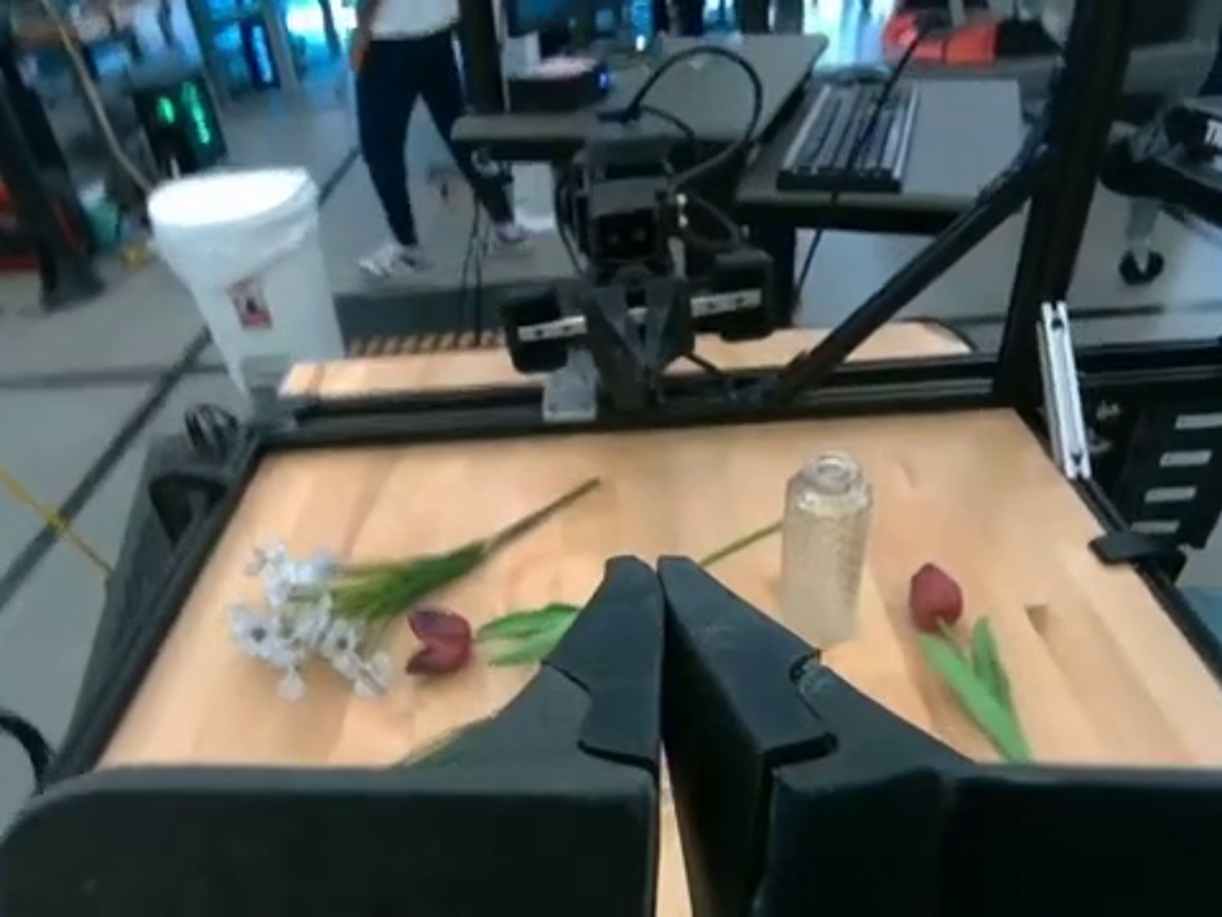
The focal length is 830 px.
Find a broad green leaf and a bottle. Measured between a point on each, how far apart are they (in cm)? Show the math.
Broad green leaf: pixel (994, 717), depth ≈ 49.4 cm
Bottle: pixel (831, 495), depth ≈ 50.7 cm
Offset across the image ≈ 16.3 cm
Depth offset = 50.7 - 49.4 = 1.3 cm
Total distance = √(offset across the image² + depth offset²) = √(16.3² + 1.3²) = 16.4 cm
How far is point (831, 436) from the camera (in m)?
0.76
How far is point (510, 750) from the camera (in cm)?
6.1
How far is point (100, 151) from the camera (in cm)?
399.5
